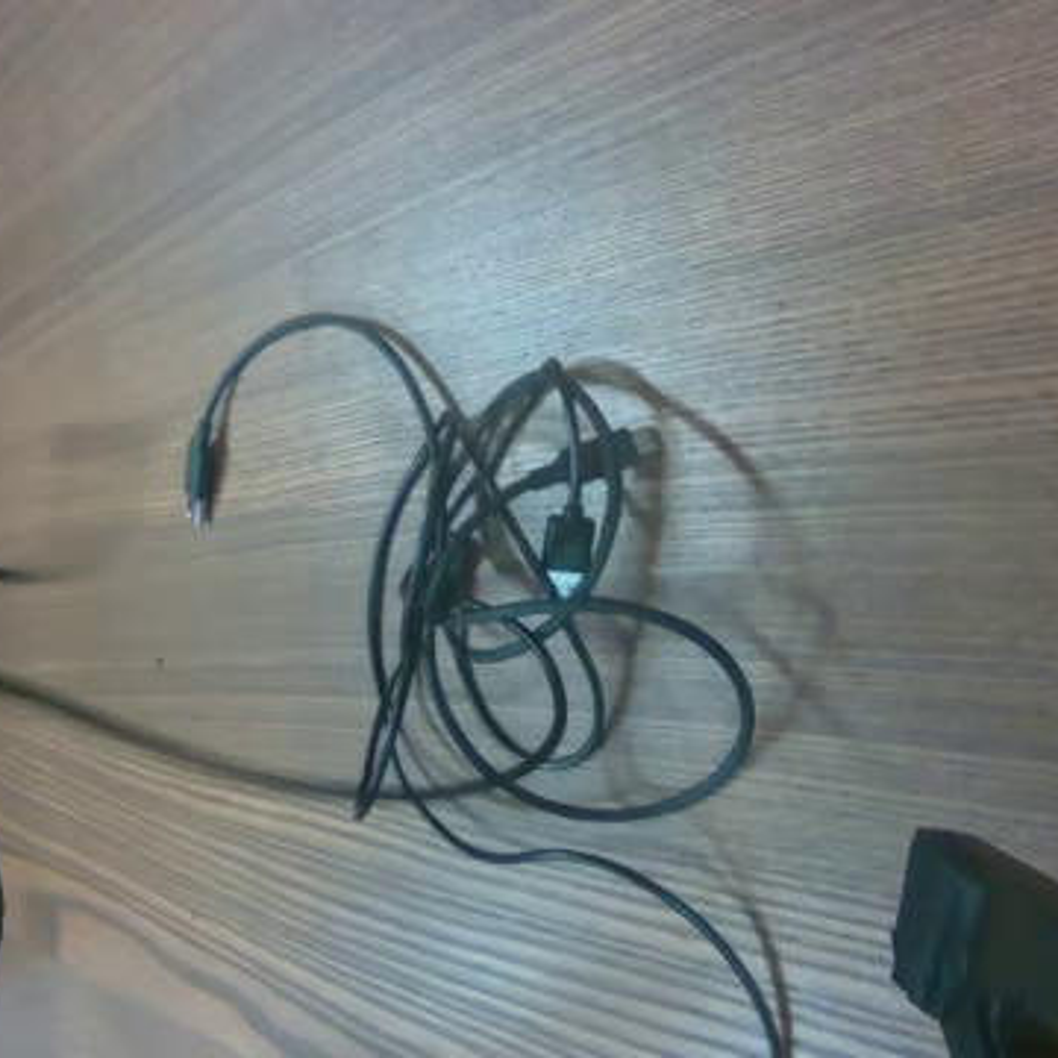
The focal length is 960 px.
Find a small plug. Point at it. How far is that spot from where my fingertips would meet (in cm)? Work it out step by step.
Where the fingertips would meet: pixel (461, 876), depth: about 9.5 cm
Small plug: pixel (568, 527), depth: about 31.1 cm
Ahead = object depth - fingertip depth = 31.1 - 9.5 = 21.6 cm
Right of the fingertips: about 3.4 cm
Down from the fingertips: about -3.4 cm
Distance = sqrt(ahead^2 + right^2 + down^2) = sqrt(21.6^2 + 3.4^2 + (-3.4)^2) = 22.1 cm
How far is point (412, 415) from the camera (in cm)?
35.8
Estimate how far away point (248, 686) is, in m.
0.440
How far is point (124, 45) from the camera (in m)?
0.468
